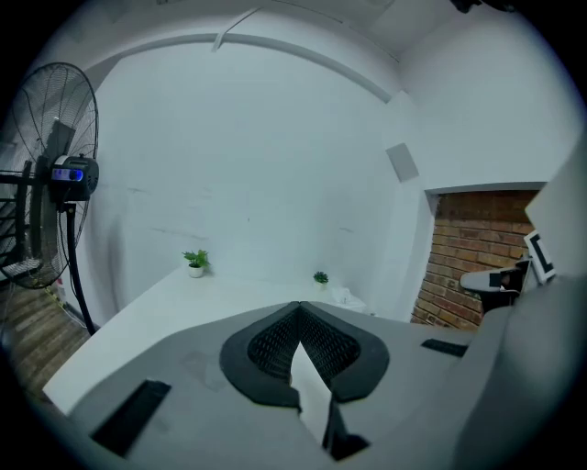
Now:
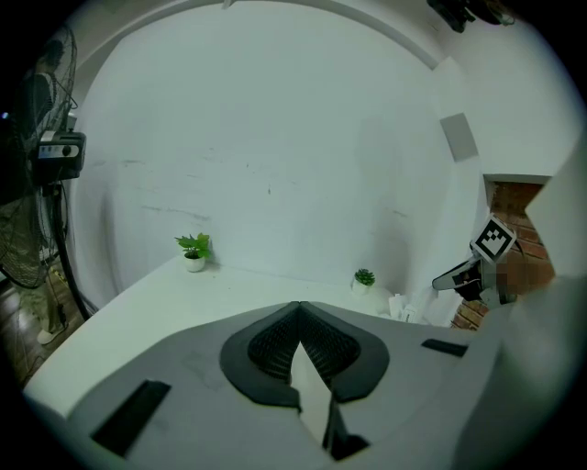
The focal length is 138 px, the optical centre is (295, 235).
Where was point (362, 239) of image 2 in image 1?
[318, 250]
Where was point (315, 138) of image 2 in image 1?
[281, 180]
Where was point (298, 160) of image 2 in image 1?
[269, 197]
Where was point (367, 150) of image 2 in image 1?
[319, 186]
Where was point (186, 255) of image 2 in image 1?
[190, 265]
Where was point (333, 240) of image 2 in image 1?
[296, 252]
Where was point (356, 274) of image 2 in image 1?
[314, 276]
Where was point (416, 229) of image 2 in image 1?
[365, 240]
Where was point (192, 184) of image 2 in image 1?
[193, 214]
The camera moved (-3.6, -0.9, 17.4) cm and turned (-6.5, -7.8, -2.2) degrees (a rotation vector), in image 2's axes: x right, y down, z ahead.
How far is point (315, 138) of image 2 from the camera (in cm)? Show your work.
Same point in image 1: (281, 180)
Lens distortion: too large to triangulate
Depth ≈ 34.6 cm
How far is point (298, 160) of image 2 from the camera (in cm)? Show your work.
Same point in image 1: (269, 197)
Lens distortion: too large to triangulate
Depth ≈ 35.5 cm
